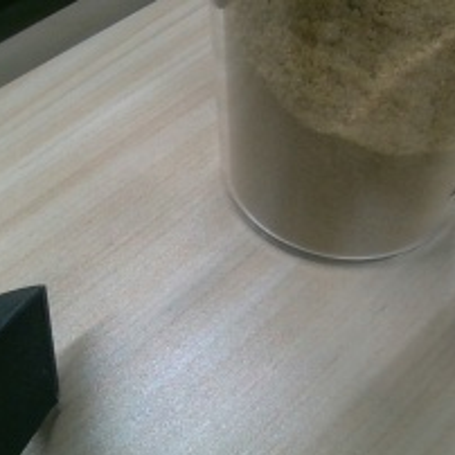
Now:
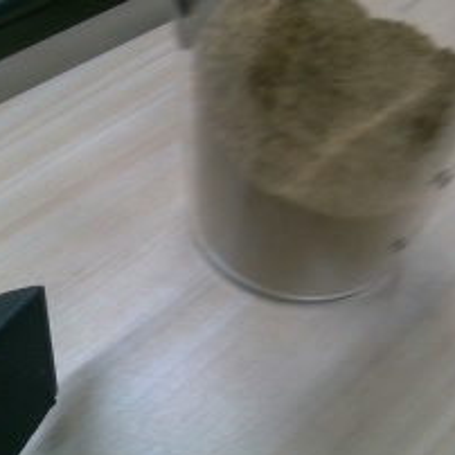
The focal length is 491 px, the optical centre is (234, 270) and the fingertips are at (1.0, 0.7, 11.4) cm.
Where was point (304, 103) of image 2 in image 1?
[349, 37]
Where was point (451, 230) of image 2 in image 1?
out of view
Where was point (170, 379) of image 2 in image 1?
[214, 350]
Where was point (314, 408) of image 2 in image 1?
[371, 375]
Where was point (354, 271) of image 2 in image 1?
[411, 222]
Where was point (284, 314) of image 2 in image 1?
[334, 276]
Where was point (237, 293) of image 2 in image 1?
[281, 256]
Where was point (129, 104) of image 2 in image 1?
[155, 68]
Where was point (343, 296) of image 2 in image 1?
[397, 253]
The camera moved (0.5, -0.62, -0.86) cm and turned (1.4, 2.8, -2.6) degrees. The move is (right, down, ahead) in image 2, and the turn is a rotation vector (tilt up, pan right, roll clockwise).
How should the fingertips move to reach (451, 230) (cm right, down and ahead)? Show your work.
Match in image 1: out of view, so can't triangulate
Estimated depth ≈ 14.4 cm
Right of the camera = (x − centre x) × depth ÷ focal length = (451 − 234) × 14.4 ÷ 491 = 6.4 cm
Down from the camera = (y − centre y) × depth ÷ focal length = (230 − 270) × 14.4 ÷ 491 = -1.2 cm
From the fingertips = (right, down, depth) − fingertips = (6.4, -1.2, 14.4) − (1.0, 0.7, 11.4) = (5.4, -1.9, 3.0) cm
Between the fingers? no
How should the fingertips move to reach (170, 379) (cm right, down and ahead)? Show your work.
Match in image 1: (214, 350)
Lens distortion: small
With the camera's turn undone = (214, 350) rotated by (-1.4, -2.8, 2.6) degrees = (186, 361)
Disparity in y = 361 − 379 = -18 px
Pixels from centre = 361 − 270 = 91 px
Depth = (focal length × move down − pixels from centre × move ahead) ÷ disparity = (491 × (-0.62) − 91 × (-0.86)) ÷ (-18) = (-304.42 − (-78.26)) ÷ (-18) = -226.16 ÷ (-18) = 12.6 cm
Right of the camera = (x − centre x) × depth ÷ focal length = (170 − 234) × 12.6 ÷ 491 = -1.6 cm
Down from the camera = (y − centre y) × depth ÷ focal length = (379 − 270) × 12.6 ÷ 491 = 2.8 cm
From the fingertips = (right, down, depth) − fingertips = (-1.6, 2.8, 12.6) − (1.0, 0.7, 11.4) = (-2.6, 2.1, 1.2) cm
Between the fingers? no
